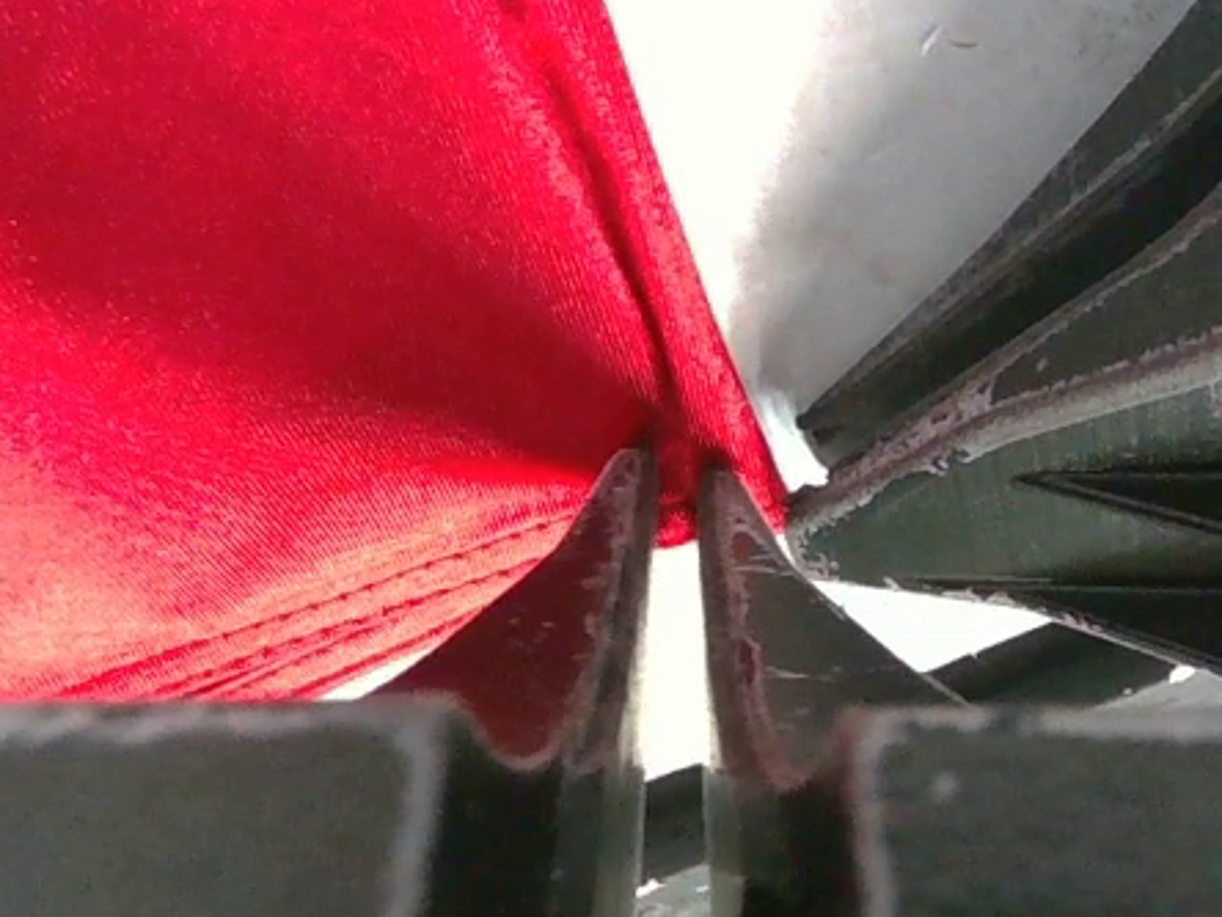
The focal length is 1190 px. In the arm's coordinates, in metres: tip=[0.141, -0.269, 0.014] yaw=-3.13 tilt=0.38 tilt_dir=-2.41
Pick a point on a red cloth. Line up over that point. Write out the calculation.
Red cloth: pixel (114, 312)
Going straight down, the gripper lands at: (669, 470)
Error right in the picture ≈ -0.058 m
Error up in the picture ≈ 0.036 m
Picture right, in the arm's axes = (cos(yaw), sin(yaw)) = (cos(-3.13), sin(-3.13)) = (-1.000, -0.012)
Picture up, in the arm's axes = (-sin(yaw), cos(yaw)) = (0.012, -1.000)
Move = error right * picture right + error up * picture up = -0.058 * (-1.000, -0.012) + 0.036 * (0.012, -1.000) = (0.058, -0.035) m
Goal = tip + move = (0.141, -0.269) + (0.058, -0.035) = (0.199, -0.304) m
Length of the move = sqrt(0.058^2 + (-0.035)^2) = 0.068 m
Lined up before moving (within 0.02 m)? 0.068 >= 0.02, so no
